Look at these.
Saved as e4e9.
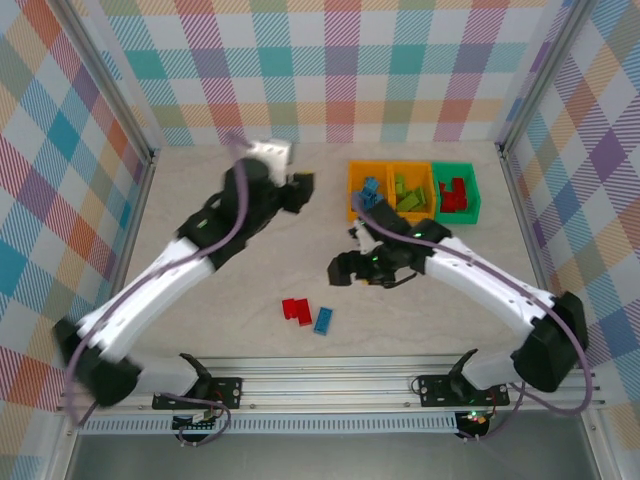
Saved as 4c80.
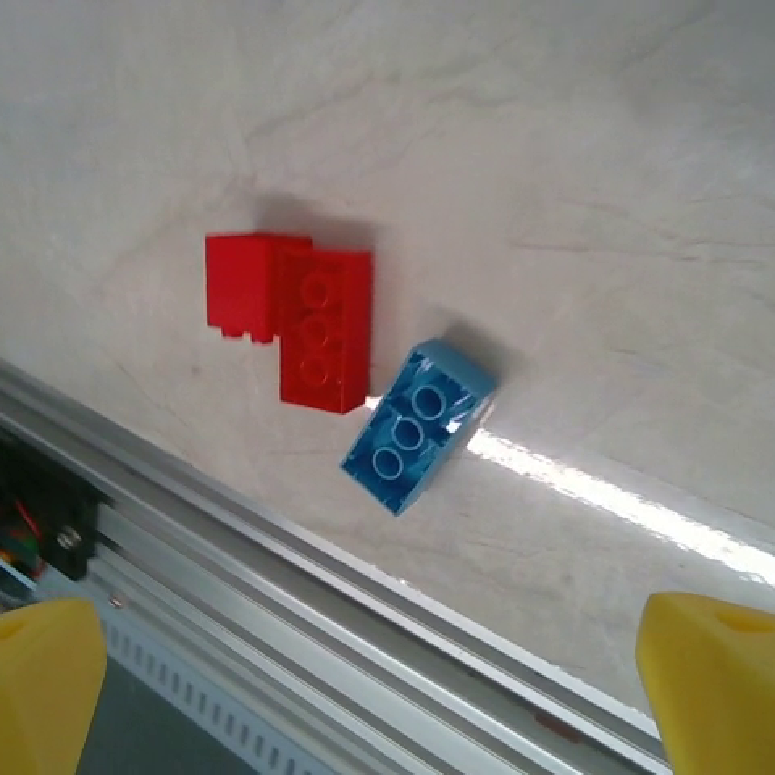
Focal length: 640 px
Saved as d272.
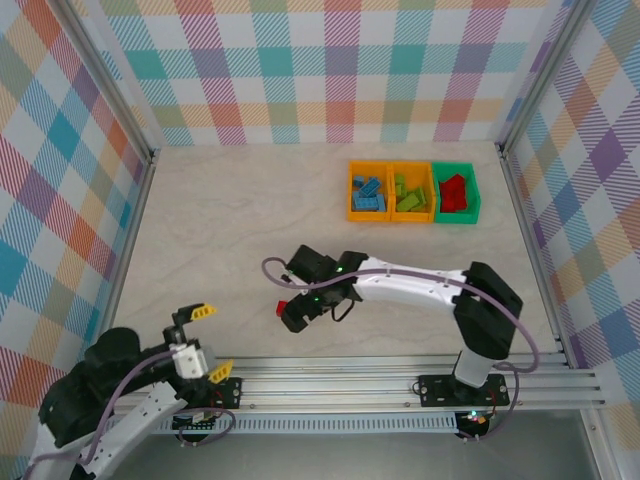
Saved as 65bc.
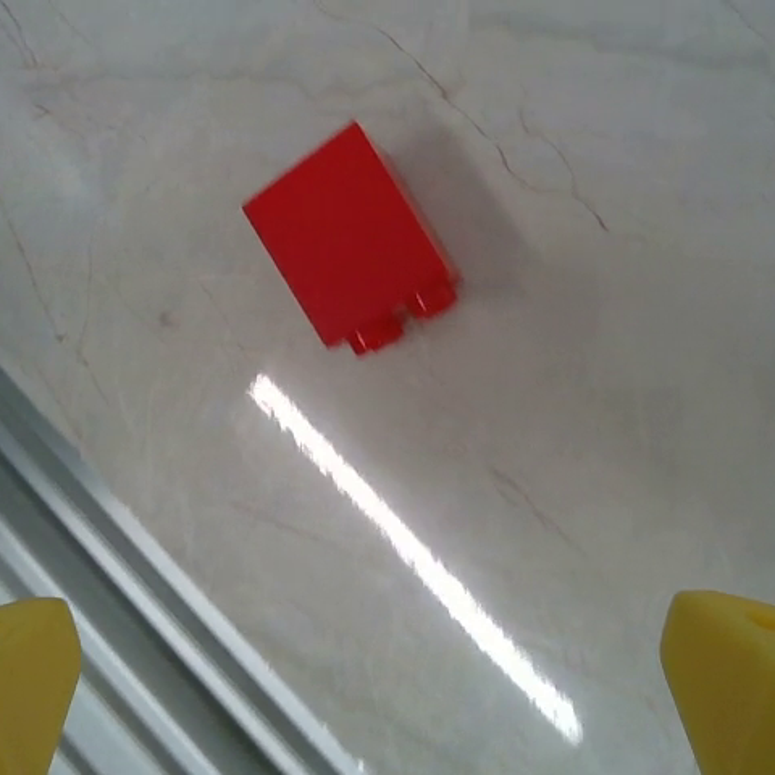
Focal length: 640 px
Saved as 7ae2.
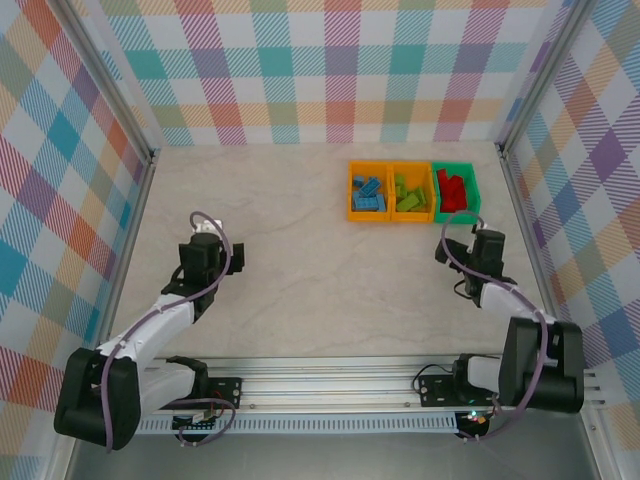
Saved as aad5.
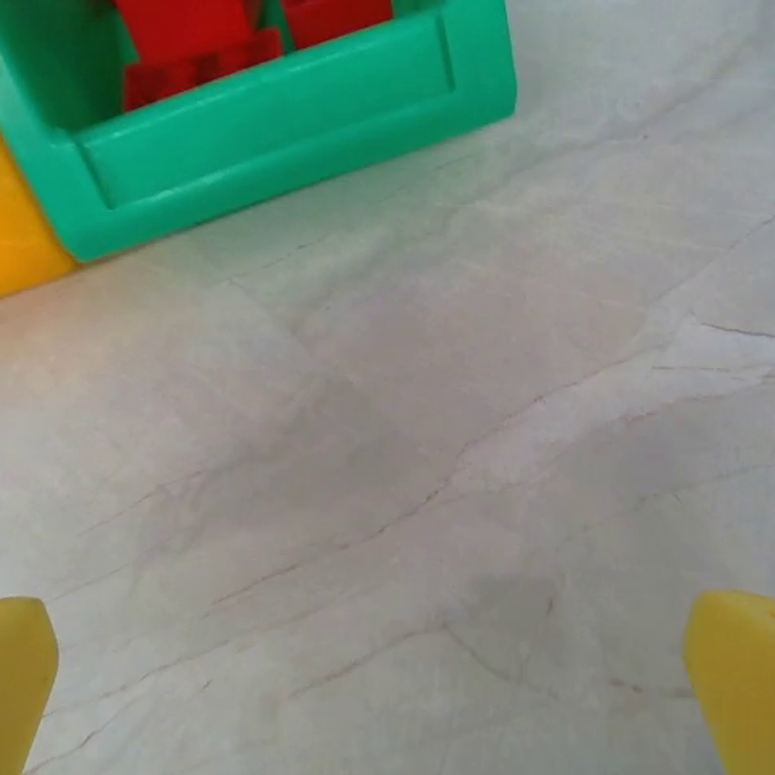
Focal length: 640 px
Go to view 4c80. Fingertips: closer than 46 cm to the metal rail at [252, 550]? Yes
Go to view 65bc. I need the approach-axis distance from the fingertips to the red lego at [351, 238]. About 6.9 cm.
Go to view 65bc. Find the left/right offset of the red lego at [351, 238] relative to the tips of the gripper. Something like 0.3 cm left.
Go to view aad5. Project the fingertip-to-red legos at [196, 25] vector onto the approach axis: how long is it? Around 12.9 cm forward.
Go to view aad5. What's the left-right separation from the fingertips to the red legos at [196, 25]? Looks like 4.6 cm left.
